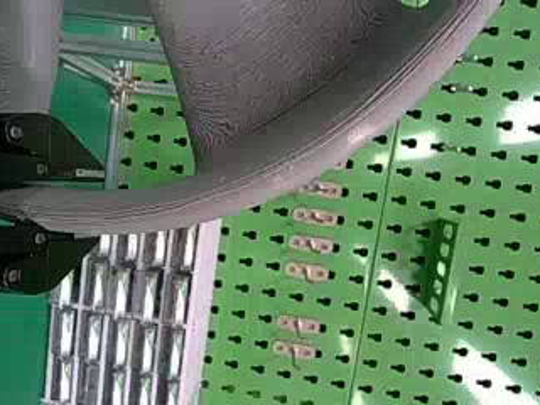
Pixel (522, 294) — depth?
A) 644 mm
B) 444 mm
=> A
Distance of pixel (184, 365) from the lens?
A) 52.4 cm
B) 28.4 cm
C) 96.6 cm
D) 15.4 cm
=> A
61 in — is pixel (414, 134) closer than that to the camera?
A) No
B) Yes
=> B
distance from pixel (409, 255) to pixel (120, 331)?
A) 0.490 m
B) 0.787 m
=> A
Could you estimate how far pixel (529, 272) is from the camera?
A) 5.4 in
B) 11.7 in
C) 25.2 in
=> C
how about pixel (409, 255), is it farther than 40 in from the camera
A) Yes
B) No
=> B
